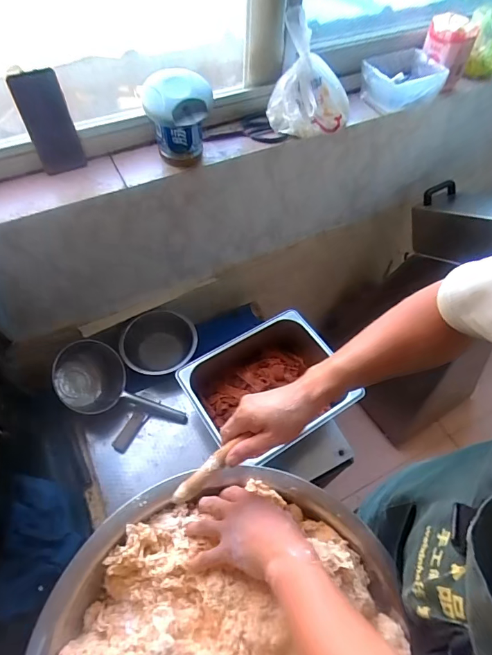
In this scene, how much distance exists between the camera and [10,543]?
2.312 feet

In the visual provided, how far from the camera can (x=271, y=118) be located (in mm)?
827

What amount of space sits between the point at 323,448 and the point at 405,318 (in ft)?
1.68

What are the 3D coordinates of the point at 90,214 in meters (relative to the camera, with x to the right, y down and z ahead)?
(-0.286, -0.209, 0.739)

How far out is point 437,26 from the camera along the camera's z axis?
33.82 inches

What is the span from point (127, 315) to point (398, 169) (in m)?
0.80

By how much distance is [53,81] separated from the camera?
2.233 feet

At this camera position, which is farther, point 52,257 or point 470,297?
point 52,257

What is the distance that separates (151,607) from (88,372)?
590 mm

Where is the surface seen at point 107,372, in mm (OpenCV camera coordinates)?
(-343, 111, 996)

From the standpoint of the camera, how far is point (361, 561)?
532mm

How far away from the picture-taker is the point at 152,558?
1.710 ft

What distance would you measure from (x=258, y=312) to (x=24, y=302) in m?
0.57

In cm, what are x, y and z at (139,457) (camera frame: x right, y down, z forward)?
(-23.9, 29.2, 90.0)

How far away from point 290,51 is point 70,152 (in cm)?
47.4

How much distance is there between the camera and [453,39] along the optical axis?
85.0cm

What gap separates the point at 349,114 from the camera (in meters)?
0.84

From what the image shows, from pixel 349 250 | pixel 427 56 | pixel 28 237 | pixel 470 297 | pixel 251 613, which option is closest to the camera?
pixel 470 297

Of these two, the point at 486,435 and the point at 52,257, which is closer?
the point at 52,257

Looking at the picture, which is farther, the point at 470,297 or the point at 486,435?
the point at 486,435

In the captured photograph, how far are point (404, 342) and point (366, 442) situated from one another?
1.06m

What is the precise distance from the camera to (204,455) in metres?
0.91

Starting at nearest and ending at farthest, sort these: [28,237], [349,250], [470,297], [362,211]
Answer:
[470,297]
[28,237]
[362,211]
[349,250]
